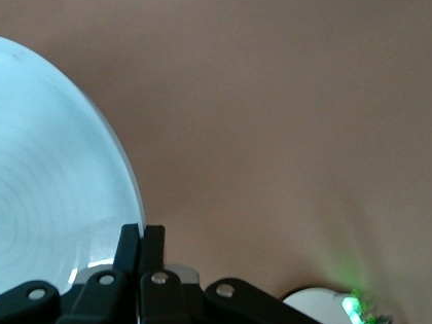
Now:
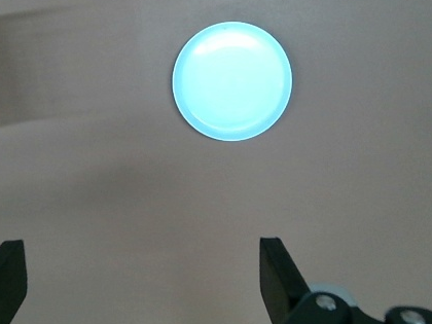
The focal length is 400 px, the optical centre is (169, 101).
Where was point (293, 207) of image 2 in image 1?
[290, 123]
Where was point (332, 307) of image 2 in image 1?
on the gripper
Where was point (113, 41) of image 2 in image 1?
[40, 22]
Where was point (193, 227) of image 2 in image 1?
[198, 179]
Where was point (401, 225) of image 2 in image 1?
[403, 102]
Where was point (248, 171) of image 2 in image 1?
[233, 105]
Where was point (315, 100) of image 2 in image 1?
[279, 7]
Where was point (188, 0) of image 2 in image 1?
out of view
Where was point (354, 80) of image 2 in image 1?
out of view
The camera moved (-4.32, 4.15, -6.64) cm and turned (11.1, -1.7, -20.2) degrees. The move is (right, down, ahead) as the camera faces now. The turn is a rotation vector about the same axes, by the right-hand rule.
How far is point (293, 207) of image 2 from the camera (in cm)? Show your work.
Same point in image 1: (290, 123)
Lens distortion: small
Corrected for the turn = (290, 123) rotated by (-11.1, 1.7, 20.2) degrees = (278, 247)
Shift in y = 247 - 207 = 40 px
Pixels from centre = 247 - 101 = 146 px
Depth = (focal length * move down - pixels from centre * move ahead) / shift = (400 * 4.15 - 146 * (-6.64)) / 40 = (1660 - (-969.44)) / 40 = 2629.44 / 40 = 65.7 cm
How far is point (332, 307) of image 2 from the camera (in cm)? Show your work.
Same point in image 1: it moves with the camera, so can't triangulate
Depth by eye ~ 10.1 cm
